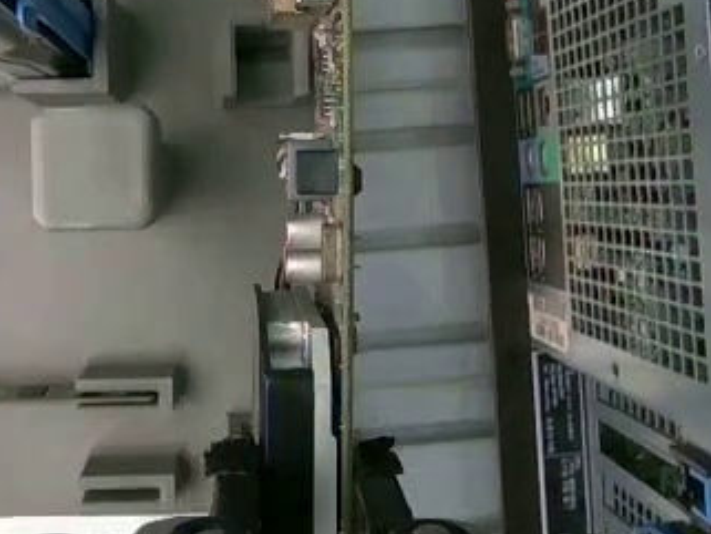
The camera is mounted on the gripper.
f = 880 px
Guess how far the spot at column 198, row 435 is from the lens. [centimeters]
34.5 centimeters
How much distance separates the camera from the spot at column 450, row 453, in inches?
14.3 inches
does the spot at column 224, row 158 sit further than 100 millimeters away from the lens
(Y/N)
Y
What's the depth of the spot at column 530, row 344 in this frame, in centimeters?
34.6 centimeters
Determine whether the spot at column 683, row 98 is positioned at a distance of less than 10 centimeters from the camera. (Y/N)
N
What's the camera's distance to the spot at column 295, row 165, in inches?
6.0 inches
